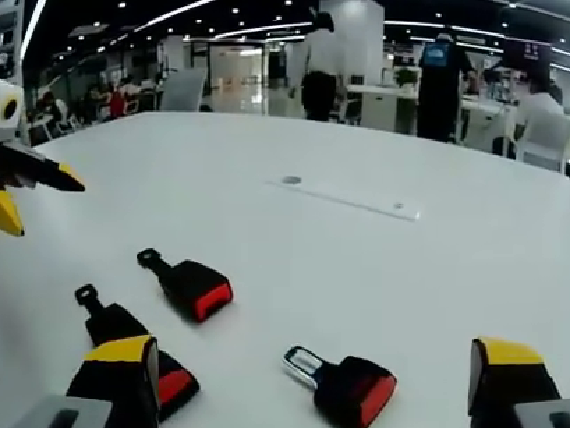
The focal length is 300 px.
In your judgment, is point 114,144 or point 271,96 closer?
point 114,144

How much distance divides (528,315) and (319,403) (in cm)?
27.4

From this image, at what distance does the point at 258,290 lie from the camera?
0.328m

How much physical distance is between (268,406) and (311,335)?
0.287 ft

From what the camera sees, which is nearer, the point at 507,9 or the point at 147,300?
the point at 147,300

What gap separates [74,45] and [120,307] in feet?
23.668

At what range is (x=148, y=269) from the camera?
358mm

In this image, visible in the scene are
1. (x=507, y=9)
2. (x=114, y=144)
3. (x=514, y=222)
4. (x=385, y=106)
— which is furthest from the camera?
(x=507, y=9)

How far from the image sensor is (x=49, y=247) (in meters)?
0.394

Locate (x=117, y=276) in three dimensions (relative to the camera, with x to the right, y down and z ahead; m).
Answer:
(-0.223, 0.082, 0.340)

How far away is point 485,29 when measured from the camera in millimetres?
3949

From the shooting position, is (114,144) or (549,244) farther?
(114,144)

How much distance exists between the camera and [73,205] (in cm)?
54.4

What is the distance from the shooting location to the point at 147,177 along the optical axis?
68.1 cm

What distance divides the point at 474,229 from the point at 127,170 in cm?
84.0

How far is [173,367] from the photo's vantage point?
0.197 m

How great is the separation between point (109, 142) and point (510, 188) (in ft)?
4.829

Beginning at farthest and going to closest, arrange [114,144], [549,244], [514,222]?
[114,144], [514,222], [549,244]

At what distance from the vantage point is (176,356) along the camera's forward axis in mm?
240

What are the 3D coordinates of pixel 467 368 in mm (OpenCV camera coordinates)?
(168, 146, 208)

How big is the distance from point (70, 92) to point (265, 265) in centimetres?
636.9

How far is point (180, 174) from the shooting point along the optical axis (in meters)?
0.688

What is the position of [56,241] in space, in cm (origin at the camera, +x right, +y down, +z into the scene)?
(-41.3, 5.0, 41.1)
